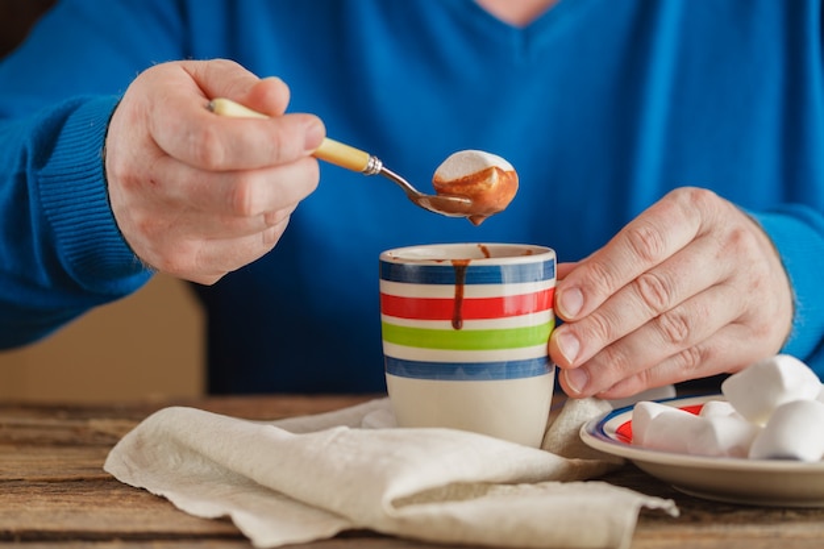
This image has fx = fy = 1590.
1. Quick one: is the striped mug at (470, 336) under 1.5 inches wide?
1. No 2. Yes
1.
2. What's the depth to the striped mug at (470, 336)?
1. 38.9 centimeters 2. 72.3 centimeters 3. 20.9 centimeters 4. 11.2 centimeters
2.
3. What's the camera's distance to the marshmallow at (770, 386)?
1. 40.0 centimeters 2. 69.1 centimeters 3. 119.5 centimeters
2.
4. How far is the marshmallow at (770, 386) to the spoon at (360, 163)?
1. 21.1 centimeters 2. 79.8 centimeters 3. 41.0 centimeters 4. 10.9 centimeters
1.
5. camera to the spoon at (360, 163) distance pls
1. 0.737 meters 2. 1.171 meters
1.
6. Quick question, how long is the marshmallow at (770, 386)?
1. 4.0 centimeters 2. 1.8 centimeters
1.
